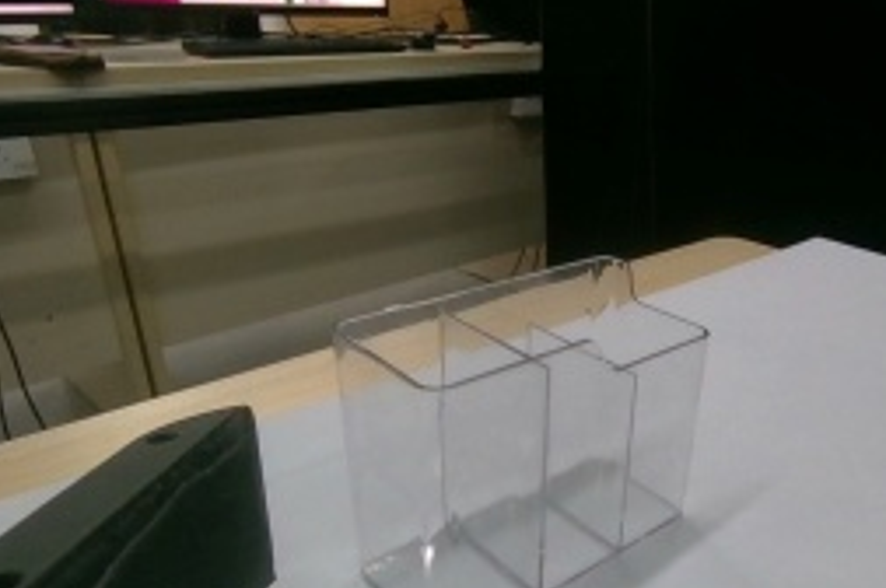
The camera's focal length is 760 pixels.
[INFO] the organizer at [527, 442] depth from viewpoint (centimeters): 23.6
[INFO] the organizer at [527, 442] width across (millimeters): 131
